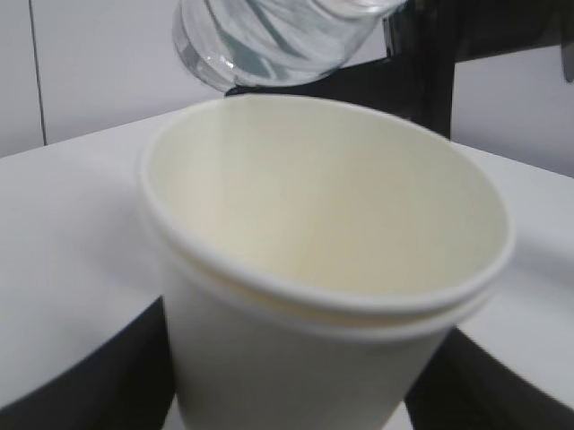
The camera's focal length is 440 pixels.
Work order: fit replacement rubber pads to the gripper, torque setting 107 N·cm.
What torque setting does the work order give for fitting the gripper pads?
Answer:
The work order gives a torque setting of 107 N·cm.
Work out which of the spot at (213, 174) and the spot at (51, 13) is closer to the camera.
Answer:
The spot at (213, 174).
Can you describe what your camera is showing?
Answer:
A pale, empty-looking cup is close to the camera on a white surface, with a clear, shiny cylindrical object and a black mechanical part behind it and dark gripper fingers at the bottom edge.
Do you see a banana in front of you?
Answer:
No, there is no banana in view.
If you measured straight from the spot at (213, 174) to the cup located at (323, 233) with a ruler, what would you get, in centimeters?
Answer:
3.9 cm.
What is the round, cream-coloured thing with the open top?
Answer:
A cup
nearer the camera? the cup located at (323, 233) or the spot at (48, 335)
Answer:
The cup located at (323, 233).
